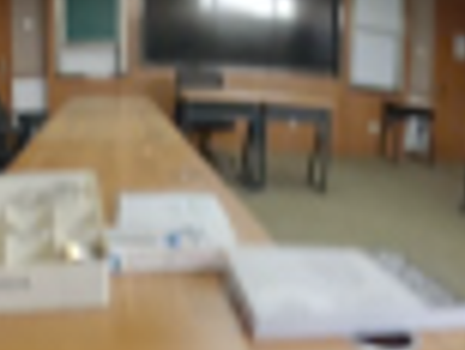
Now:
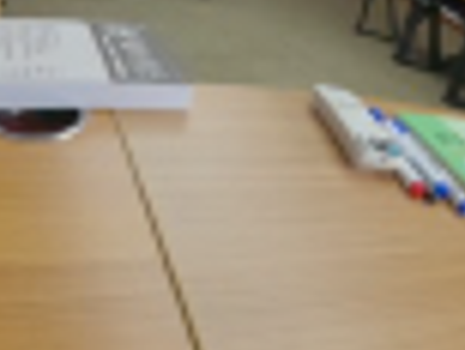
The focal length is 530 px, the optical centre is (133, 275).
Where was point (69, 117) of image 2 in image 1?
[406, 337]
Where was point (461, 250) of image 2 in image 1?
out of view
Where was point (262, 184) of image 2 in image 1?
out of view
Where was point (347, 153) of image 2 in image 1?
out of view
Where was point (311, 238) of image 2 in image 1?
out of view
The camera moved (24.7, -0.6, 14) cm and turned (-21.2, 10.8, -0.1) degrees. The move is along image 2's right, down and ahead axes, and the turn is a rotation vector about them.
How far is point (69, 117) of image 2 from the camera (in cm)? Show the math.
Match in image 1: (406, 337)
Lens distortion: too large to triangulate
Depth ≈ 41.8 cm
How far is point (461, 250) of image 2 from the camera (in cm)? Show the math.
Match in image 1: out of view, so can't triangulate
Depth ≈ 35.9 cm
